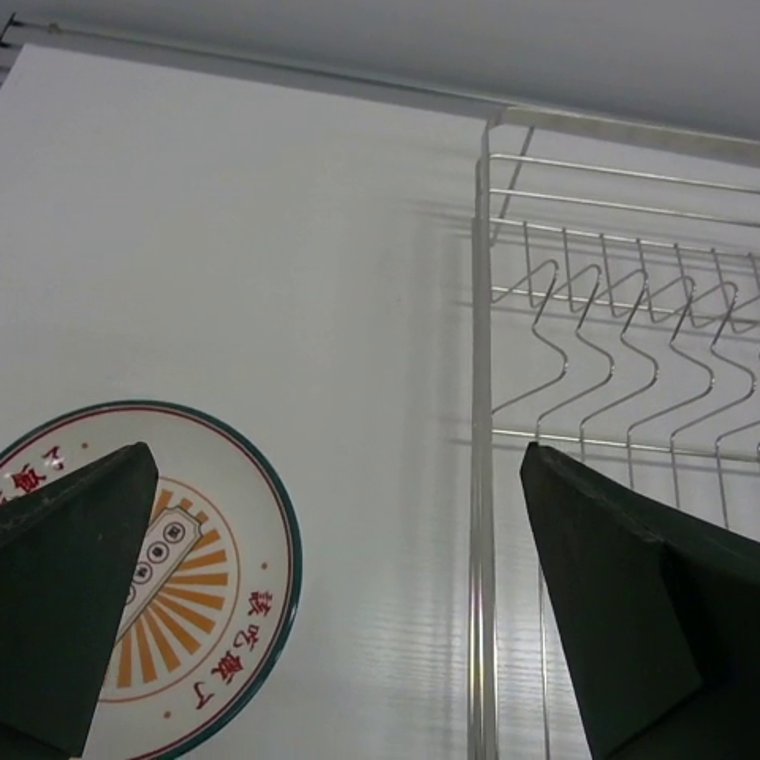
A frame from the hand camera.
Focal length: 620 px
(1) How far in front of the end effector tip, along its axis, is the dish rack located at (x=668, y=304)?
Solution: Close to 27.2 centimetres.
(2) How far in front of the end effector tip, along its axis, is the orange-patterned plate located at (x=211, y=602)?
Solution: Close to 5.0 centimetres.
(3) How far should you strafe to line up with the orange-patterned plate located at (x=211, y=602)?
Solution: My estimate is 8.0 centimetres left.
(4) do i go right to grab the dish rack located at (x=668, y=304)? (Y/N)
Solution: Y
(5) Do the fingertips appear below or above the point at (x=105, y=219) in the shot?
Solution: In the shot, the fingertips are below the point at (x=105, y=219).
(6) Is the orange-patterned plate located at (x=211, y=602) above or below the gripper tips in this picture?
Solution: The orange-patterned plate located at (x=211, y=602) appears below the gripper tips in the picture.
